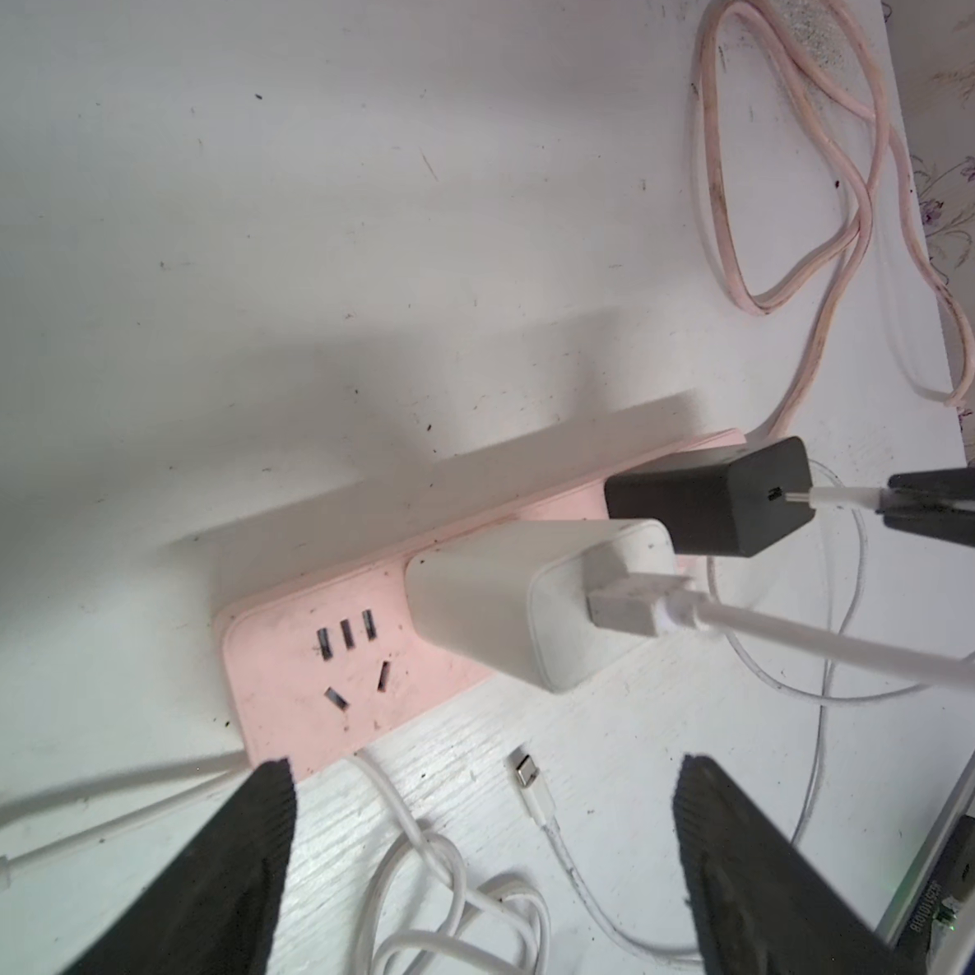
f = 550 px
With the camera turned upside down around its lens axis, which side of the black adapter located at [715, 493] would the pink power strip located at [331, 668] be on, right or left? Right
When shrinking the frame from the right edge only, which survives the crop longest, the black adapter located at [715, 493] or the pink power strip located at [331, 668]? The pink power strip
